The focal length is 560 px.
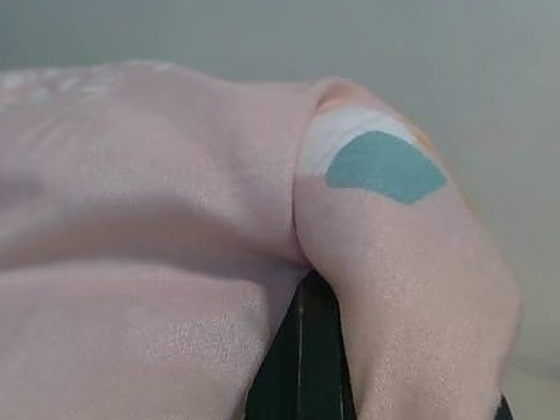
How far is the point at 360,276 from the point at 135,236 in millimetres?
51

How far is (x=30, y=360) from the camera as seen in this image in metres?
0.095

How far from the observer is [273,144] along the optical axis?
0.351ft

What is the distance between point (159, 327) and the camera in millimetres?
99

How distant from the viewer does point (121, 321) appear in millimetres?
101

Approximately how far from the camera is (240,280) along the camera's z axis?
106 mm

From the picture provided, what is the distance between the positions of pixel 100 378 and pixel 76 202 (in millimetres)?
38

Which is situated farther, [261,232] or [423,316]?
[261,232]

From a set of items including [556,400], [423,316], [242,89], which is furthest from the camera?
[556,400]

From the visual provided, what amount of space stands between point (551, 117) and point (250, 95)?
0.798 m

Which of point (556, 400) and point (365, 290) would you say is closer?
point (365, 290)

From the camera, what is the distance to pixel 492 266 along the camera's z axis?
0.272 feet

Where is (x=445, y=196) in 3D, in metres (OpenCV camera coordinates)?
(0.028, -0.002, 0.094)

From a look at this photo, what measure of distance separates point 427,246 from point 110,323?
0.058m

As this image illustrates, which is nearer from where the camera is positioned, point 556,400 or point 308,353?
point 308,353

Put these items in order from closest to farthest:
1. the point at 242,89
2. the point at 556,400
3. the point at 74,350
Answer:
the point at 74,350 → the point at 242,89 → the point at 556,400

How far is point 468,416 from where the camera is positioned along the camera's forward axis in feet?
0.199

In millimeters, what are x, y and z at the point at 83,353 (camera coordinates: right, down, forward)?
(-34, 24, 96)

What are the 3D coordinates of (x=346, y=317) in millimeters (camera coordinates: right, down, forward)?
(9, 15, 77)

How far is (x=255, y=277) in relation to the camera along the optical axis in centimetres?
10.5

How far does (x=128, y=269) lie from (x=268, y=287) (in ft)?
0.093

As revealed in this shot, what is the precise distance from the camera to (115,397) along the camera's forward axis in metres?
0.088
